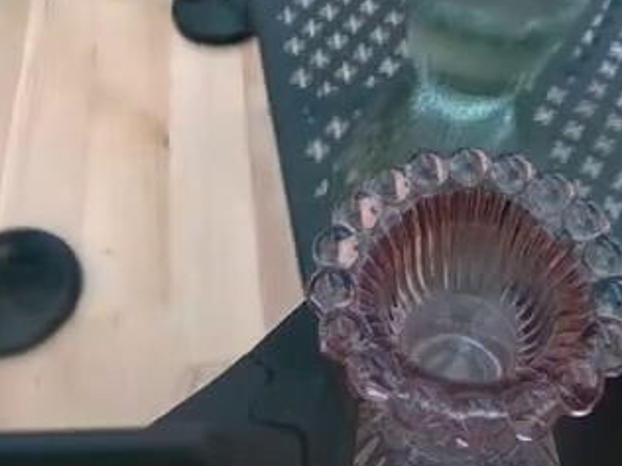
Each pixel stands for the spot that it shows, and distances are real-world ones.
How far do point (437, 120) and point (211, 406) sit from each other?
4.07 inches

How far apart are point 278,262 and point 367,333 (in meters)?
0.265

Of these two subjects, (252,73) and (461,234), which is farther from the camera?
(252,73)

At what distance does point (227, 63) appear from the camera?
0.413 metres

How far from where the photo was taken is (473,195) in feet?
0.269

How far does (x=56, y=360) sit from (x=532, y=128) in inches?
9.72

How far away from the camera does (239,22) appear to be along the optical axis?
419 millimetres

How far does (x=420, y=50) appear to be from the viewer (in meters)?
0.130

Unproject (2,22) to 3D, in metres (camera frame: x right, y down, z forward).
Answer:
(-0.204, -0.141, 0.442)

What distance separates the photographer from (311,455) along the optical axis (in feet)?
0.214

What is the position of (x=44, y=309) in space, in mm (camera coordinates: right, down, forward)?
(-128, 36, 329)

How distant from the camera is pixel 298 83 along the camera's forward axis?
225mm

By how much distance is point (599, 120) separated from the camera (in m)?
0.211

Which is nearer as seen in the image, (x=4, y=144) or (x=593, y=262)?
(x=593, y=262)

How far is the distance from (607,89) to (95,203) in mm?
272

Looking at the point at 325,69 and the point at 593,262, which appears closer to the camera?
the point at 593,262

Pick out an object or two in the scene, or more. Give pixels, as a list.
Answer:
- brownish-pink glass holder [471,323]

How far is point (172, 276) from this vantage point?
13.52 inches
